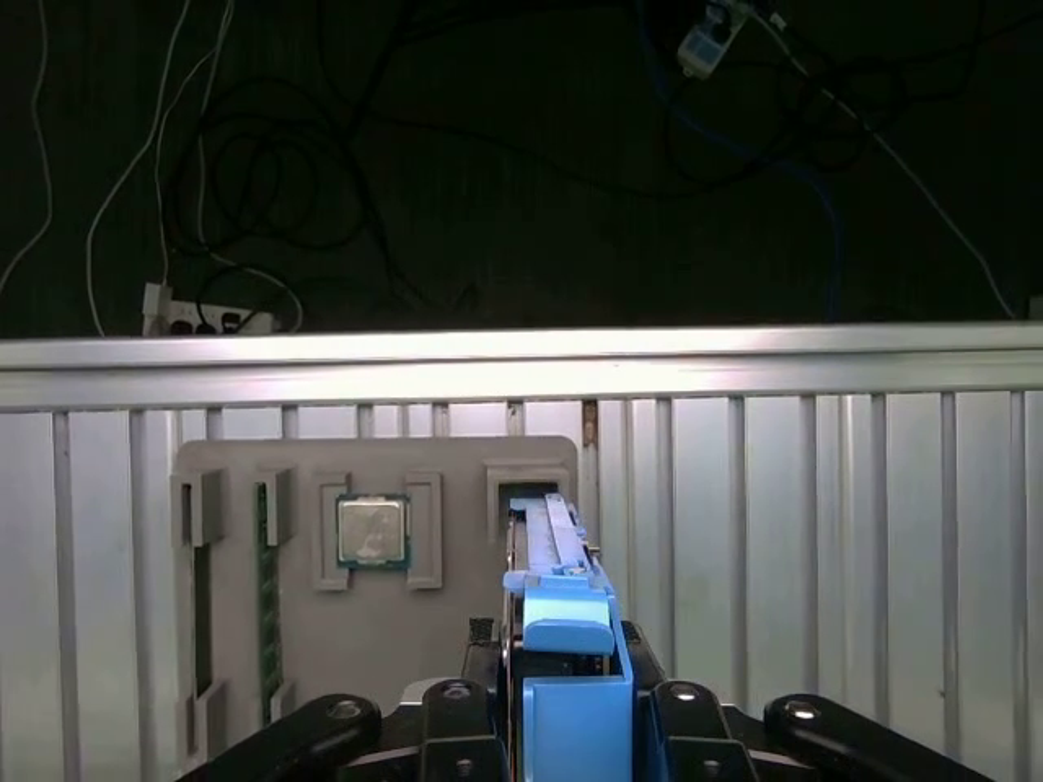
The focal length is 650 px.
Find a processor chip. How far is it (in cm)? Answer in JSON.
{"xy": [370, 522], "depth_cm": 32.2}
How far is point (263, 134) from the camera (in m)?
1.172
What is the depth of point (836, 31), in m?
1.195
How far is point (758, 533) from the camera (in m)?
0.352
